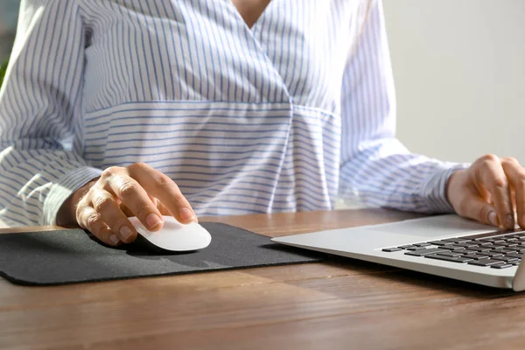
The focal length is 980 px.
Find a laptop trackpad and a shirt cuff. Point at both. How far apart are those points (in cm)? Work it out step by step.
Laptop trackpad: at (434, 227), depth ≈ 108.2 cm
Shirt cuff: at (66, 191), depth ≈ 112.6 cm
Gap in the image plane ≈ 41.6 cm
Depth gap = 112.6 − 108.2 = 4.4 cm
Straight-line distance = √(gap in the image plane² + depth gap²) = √(41.6² + 4.4²) = 41.8 cm
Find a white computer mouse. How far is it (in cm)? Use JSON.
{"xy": [175, 235], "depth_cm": 91.7}
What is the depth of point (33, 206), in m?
1.202
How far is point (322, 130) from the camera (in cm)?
144.1
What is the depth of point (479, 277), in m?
0.793
